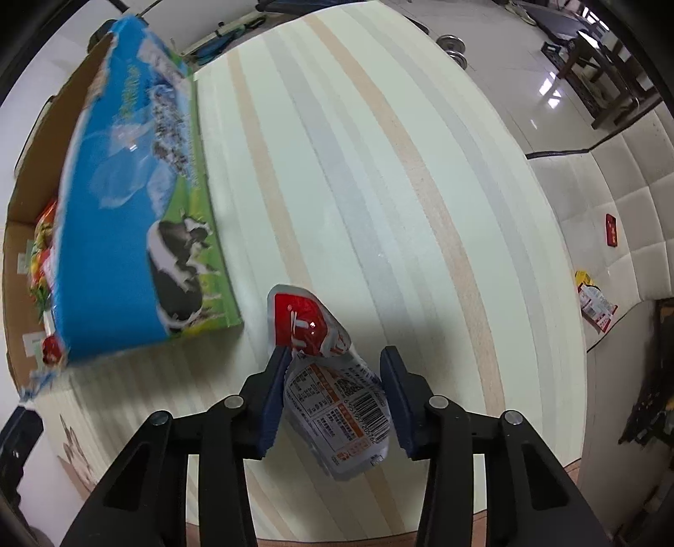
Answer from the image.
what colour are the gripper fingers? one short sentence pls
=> The gripper fingers are black.
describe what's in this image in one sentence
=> A black two-finger gripper is positioned around a red and white packet on a striped tabletop, next to an open blue and green cardboard box with a cow printed on it, with a pale quilted seat and tiled floor in the background.
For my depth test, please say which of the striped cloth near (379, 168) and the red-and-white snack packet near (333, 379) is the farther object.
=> The striped cloth.
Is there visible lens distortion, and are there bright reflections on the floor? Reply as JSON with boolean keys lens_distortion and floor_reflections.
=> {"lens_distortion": true, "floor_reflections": true}
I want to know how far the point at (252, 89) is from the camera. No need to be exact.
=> Around 0.16 metres.
